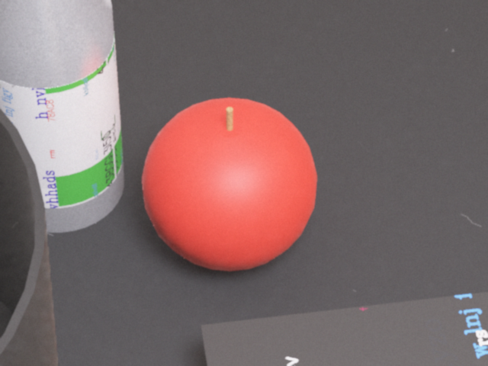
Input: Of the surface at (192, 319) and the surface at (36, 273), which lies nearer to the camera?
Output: the surface at (36, 273)
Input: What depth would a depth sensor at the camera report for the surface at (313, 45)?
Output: roughly 73.8 cm
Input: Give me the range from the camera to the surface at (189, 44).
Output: roughly 73.8 cm
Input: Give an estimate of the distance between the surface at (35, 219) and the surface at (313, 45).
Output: roughly 25.1 cm
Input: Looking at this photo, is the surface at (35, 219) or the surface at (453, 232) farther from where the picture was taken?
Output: the surface at (453, 232)
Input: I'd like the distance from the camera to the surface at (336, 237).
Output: roughly 66.3 cm
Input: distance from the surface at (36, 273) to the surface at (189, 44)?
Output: roughly 25.4 cm
